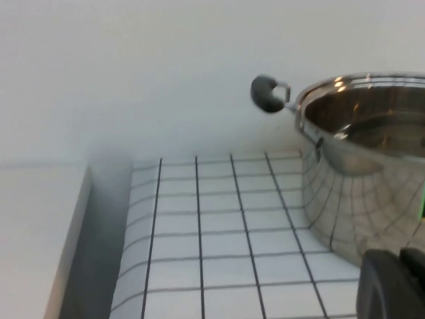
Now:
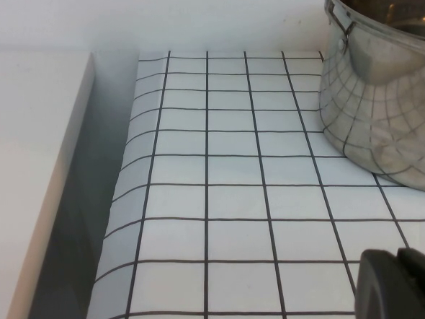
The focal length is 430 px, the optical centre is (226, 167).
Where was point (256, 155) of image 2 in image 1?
[249, 254]
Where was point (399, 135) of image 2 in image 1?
[379, 230]
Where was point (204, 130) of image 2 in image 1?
[197, 233]
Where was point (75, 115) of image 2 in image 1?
[73, 226]
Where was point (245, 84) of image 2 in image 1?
[234, 186]
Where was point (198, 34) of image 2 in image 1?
[187, 142]
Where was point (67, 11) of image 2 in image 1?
[66, 130]
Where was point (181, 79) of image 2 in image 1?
[172, 184]
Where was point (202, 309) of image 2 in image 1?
out of view
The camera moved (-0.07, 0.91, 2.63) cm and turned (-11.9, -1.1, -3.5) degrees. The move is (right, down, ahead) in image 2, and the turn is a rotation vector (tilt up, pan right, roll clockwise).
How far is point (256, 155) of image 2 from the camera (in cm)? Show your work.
In image 1: (249, 254)
Lens distortion: small
With the camera's turn undone = (249, 254) rotated by (11.9, 1.1, 3.5) degrees = (254, 165)
Shift in y = 165 - 155 = 10 px
Pixels from centre = 165 - 167 = -2 px
Depth = (focal length * move down - pixels from centre * move ahead) / shift = (430 * 0.91 - (-2) * 2.63) / 10 = (391.3 - (-5.26)) / 10 = 396.56 / 10 = 39.7 cm
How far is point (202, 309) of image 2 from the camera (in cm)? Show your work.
In image 1: out of view, so can't triangulate
Estimated depth: about 27.3 cm
